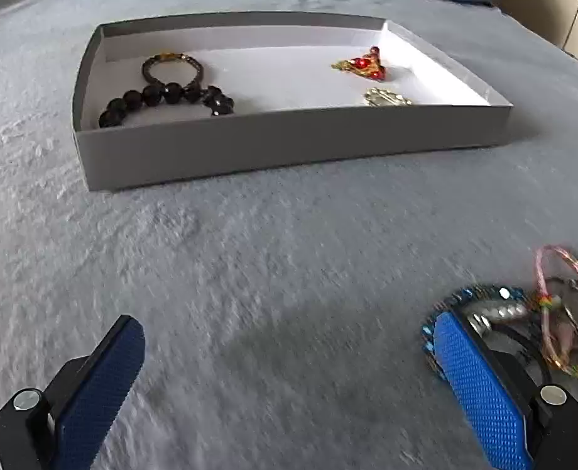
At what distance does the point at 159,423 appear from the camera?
112mm

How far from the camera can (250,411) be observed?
120 millimetres

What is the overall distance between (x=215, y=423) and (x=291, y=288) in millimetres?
64

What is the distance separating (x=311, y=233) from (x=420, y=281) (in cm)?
5.5

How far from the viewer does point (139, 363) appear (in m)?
0.105

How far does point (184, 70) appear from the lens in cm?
28.5

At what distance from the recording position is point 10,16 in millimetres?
374

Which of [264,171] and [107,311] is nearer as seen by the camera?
[107,311]

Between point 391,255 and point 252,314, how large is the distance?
7.2 centimetres

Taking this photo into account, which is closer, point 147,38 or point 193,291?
point 193,291

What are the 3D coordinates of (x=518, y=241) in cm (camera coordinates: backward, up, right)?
(-19.8, -0.5, 13.4)

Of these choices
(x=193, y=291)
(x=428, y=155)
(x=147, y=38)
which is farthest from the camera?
(x=147, y=38)

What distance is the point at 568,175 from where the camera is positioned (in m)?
0.265

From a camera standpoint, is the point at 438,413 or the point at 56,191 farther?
the point at 56,191

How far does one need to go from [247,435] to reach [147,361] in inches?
1.71

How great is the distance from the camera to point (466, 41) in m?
0.518

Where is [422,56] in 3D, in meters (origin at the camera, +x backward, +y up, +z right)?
(-0.327, 0.170, 0.129)

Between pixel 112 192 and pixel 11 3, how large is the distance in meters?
0.533

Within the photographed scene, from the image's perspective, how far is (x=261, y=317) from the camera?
5.77 inches

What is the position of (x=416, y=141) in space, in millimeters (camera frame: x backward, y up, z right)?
(-233, 59, 81)

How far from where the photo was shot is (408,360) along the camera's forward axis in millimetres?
140

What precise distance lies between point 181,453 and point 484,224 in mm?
191

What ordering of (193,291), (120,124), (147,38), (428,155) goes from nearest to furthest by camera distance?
1. (193,291)
2. (120,124)
3. (428,155)
4. (147,38)
